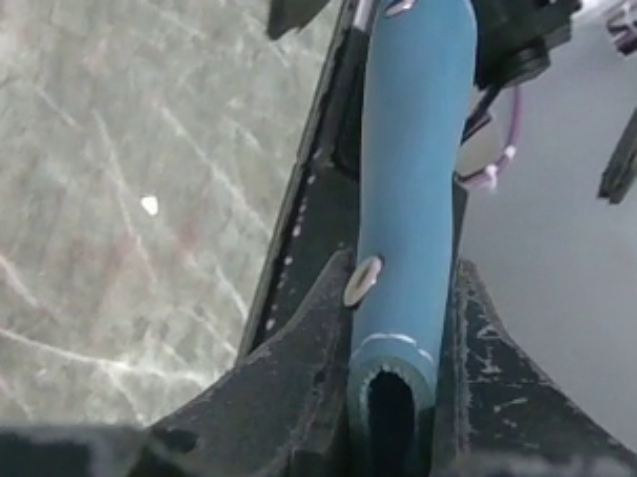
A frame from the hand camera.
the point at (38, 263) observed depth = 44 centimeters
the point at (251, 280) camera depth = 51 centimeters
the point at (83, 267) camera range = 45 centimeters
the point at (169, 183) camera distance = 50 centimeters
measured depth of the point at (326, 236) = 55 centimeters
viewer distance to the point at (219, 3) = 56 centimeters
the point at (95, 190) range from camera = 47 centimeters
